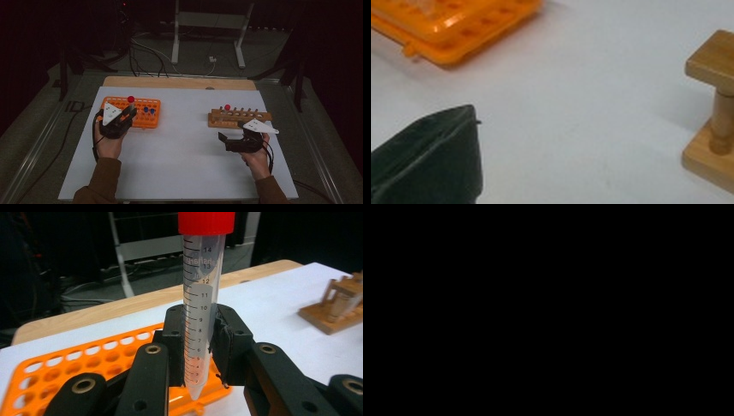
[request] I'd like the distance from the camera to point (663, 17).
[reply] About 367 mm
[request] I'd like the distance from the camera to point (604, 8).
[reply] About 401 mm
[request] I'd like the distance from the camera to point (429, 0).
[reply] About 339 mm
[request] I'd like the distance from the camera to point (704, 183).
[reply] About 223 mm
[request] I'd like the distance from the camera to point (524, 109).
[reply] About 309 mm
